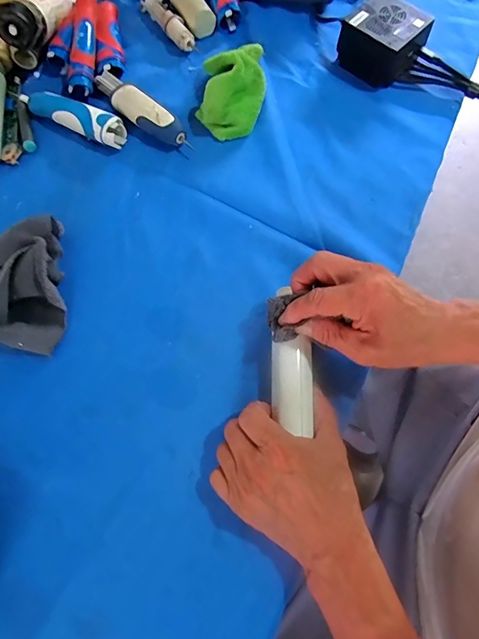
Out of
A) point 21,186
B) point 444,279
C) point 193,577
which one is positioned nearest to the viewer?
point 193,577

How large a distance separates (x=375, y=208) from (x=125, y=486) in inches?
14.15

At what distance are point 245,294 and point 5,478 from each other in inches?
10.44

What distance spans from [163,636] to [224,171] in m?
0.426

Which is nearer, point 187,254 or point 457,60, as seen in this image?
point 187,254

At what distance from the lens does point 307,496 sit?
0.272 meters

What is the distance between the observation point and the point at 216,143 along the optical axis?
0.433 meters

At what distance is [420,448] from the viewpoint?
431 mm

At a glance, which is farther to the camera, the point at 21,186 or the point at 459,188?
the point at 459,188

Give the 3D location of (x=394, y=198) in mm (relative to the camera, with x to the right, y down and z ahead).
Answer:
(163, -127, 403)

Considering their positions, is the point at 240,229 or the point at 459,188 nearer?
the point at 240,229

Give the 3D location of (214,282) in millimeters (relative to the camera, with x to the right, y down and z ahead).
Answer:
(-25, -37, 385)

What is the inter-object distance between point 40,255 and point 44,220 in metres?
0.038

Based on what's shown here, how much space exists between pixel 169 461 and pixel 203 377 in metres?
0.077

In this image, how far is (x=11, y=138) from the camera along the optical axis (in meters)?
0.440

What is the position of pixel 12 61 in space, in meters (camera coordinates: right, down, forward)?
(-0.275, -0.313, 0.465)

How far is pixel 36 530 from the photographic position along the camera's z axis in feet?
1.037

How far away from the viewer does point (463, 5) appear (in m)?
0.487

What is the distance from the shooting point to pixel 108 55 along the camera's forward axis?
17.54 inches

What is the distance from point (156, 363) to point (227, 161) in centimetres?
23.4

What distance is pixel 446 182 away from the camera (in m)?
1.102

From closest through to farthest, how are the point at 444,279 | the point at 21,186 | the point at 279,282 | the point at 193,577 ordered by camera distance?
the point at 193,577 < the point at 279,282 < the point at 21,186 < the point at 444,279

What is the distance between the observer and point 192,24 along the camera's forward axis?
0.473 meters
